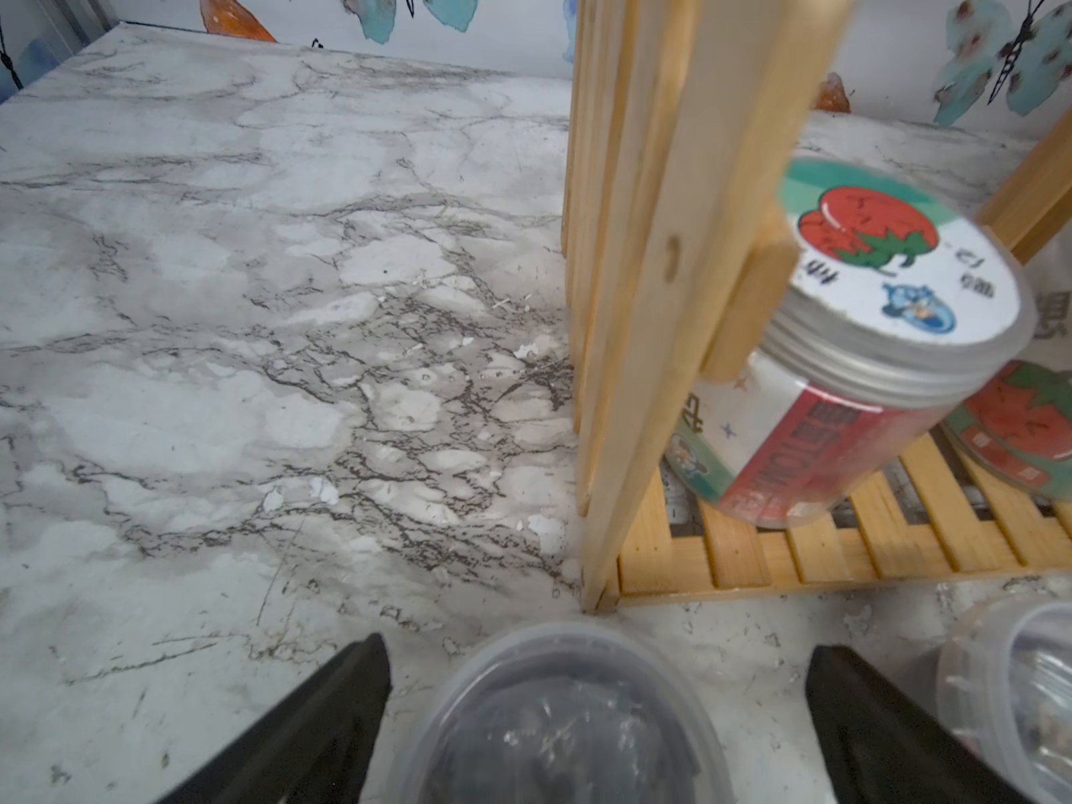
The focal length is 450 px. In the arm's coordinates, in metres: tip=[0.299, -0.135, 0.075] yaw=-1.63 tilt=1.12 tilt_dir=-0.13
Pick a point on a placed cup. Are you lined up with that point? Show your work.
Placed cup: pixel (559, 716)
Spot straight below the gripper: (591, 670)
Gap right in the image ≈ -0.007 m
Gap up in the image ≈ -0.008 m
Image right, in the arm's axes = (cos(yaw), sin(yaw)) = (cos(-1.63), sin(-1.63)) = (-0.059, -0.998)
Image up, in the arm's axes = (-sin(yaw), cos(yaw)) = (0.998, -0.059)
Move = gap right × image right + gap up × image up = -0.007 × (-0.059, -0.998) + (-0.008) × (0.998, -0.059) = (-0.008, 0.007) m
New position = tip + move = (0.299, -0.135) + (-0.008, 0.007) = (0.291, -0.128) m
Length of the move = √((-0.008)² + 0.007²) = 0.011 m
Lined up (within 0.02 m)? 0.011 < 0.02, so yes
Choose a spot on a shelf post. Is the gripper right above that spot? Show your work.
Shelf post: pixel (677, 279)
Spot straight below the gripper: (591, 670)
Gap right in the image ≈ 0.000 m
Gap up in the image ≈ 0.027 m
Image right, in the arm's axes = (cos(yaw), sin(yaw)) = (cos(-1.63), sin(-1.63)) = (-0.059, -0.998)
Image up, in the arm's axes = (-sin(yaw), cos(yaw)) = (0.998, -0.059)
Move = gap right × image right + gap up × image up = 0.000 × (-0.059, -0.998) + 0.027 × (0.998, -0.059) = (0.027, -0.002) m
New position = tip + move = (0.299, -0.135) + (0.027, -0.002) = (0.326, -0.137) m
Length of the move = √(0.027² + (-0.002)²) = 0.027 m
Lined up (within 0.02 m)? 0.027 ≥ 0.02, so no
